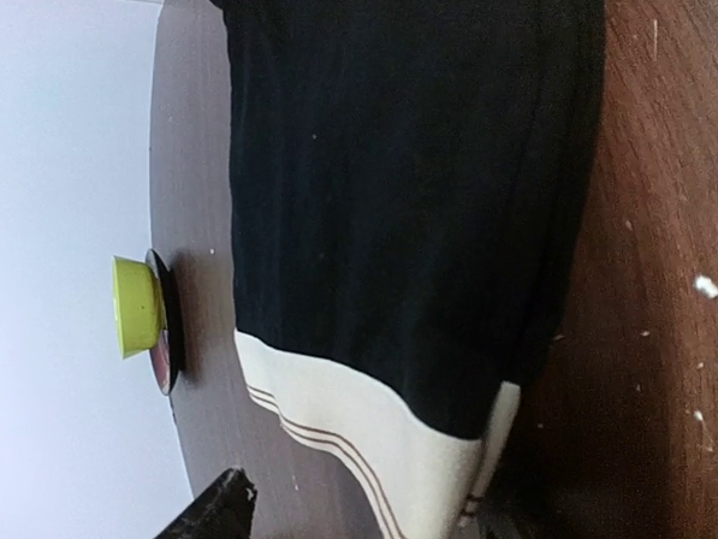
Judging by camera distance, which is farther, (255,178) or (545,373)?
(255,178)

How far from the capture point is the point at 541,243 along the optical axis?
7.2 cm

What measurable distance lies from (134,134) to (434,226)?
593 mm

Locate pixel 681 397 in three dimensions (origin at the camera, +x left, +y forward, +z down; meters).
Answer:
(-0.060, 0.056, 0.023)

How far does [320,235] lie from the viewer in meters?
0.127

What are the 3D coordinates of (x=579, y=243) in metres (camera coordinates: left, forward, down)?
(-0.045, 0.074, -0.006)

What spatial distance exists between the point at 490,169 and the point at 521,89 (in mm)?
19

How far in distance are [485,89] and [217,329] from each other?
24.0 cm

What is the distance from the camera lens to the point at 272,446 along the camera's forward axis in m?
0.203

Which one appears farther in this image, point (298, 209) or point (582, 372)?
point (298, 209)

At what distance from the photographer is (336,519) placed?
0.509ft

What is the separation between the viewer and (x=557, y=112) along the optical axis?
69 mm

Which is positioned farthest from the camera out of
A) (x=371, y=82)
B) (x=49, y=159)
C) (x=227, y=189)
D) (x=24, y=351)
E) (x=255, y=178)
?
(x=49, y=159)

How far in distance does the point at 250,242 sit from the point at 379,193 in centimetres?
8.3

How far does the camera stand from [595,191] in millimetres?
70

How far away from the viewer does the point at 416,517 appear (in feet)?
0.239

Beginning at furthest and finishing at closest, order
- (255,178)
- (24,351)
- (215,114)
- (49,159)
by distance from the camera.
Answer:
(49,159) > (24,351) > (215,114) > (255,178)

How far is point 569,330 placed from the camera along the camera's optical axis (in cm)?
7.6

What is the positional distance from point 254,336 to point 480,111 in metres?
0.130

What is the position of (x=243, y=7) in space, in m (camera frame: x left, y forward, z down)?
(0.057, 0.168, -0.131)

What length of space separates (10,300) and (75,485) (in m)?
0.252

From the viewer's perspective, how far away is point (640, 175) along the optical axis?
0.204ft

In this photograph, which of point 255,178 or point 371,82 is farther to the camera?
point 255,178
